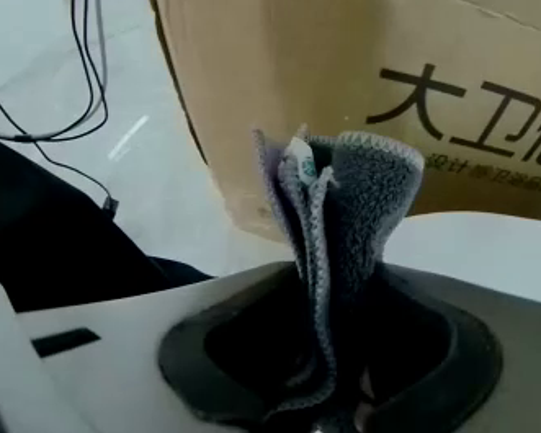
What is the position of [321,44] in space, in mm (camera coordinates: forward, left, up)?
(164, -36, 137)

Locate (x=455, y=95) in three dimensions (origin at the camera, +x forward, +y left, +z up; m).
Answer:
(0.154, -0.156, 0.097)

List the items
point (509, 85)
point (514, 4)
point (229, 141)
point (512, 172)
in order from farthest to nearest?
1. point (229, 141)
2. point (512, 172)
3. point (509, 85)
4. point (514, 4)

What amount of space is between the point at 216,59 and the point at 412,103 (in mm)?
196

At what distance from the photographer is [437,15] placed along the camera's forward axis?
10.7 centimetres

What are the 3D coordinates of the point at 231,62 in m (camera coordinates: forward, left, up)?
(0.212, 0.045, 0.143)

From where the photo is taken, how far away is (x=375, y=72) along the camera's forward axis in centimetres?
16.7

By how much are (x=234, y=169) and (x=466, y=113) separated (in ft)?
1.01

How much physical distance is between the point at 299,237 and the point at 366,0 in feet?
0.55

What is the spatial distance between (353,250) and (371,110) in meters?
0.17

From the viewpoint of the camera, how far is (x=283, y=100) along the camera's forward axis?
0.750 feet

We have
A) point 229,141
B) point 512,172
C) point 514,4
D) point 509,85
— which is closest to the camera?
point 514,4

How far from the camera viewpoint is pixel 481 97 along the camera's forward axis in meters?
0.14

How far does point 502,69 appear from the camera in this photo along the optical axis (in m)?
0.12

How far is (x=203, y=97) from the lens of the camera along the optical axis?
26.5 cm

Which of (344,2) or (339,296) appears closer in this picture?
(339,296)

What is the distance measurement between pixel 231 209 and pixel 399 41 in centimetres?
41.6

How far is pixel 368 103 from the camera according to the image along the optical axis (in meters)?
0.20

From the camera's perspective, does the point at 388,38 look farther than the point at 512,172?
No

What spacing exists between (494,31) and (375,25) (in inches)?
3.76

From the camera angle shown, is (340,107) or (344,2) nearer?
(344,2)

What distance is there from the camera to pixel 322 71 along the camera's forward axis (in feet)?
0.61

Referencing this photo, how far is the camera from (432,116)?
0.592ft
